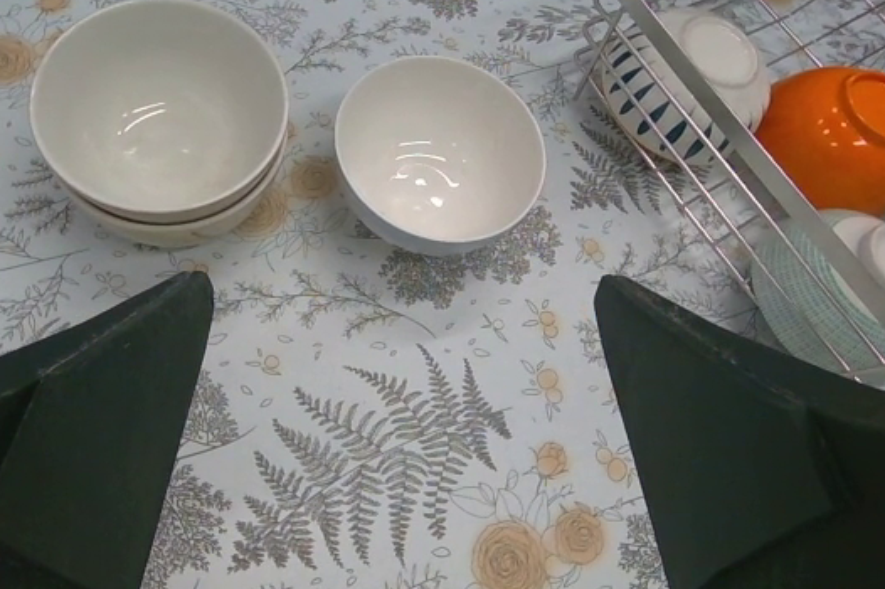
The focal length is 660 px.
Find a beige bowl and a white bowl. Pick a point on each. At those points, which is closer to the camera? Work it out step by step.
Beige bowl: at (165, 236), depth ~ 31.4 cm
White bowl: at (439, 143), depth ~ 40.4 cm
Compare the depths: 31.4 < 40.4
Closer to the camera: beige bowl
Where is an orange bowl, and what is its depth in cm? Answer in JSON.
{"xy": [843, 128], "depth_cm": 41.3}
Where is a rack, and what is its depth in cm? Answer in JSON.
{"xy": [872, 2], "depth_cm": 60.2}
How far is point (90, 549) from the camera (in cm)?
9.5
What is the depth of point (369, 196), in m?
0.381
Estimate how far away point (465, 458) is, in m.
0.350
